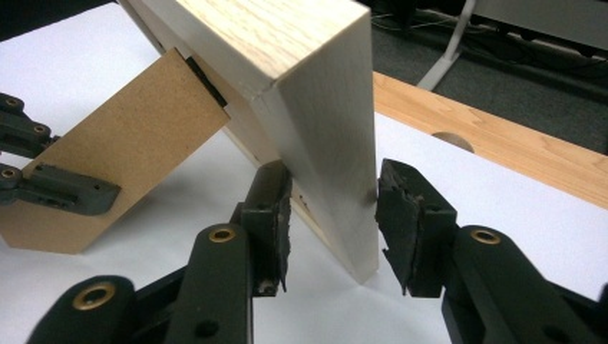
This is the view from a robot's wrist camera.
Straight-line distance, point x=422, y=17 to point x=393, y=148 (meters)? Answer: Looks like 1.738 meters.
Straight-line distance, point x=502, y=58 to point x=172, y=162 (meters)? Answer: Looks like 1.803 meters.
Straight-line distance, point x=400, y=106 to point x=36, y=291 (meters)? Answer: Looks like 0.373 meters.
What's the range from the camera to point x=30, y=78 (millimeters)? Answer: 356 millimeters or so.
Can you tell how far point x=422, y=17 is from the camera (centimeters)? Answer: Around 171.7 centimeters.
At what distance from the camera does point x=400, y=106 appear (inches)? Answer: 14.6 inches or so.
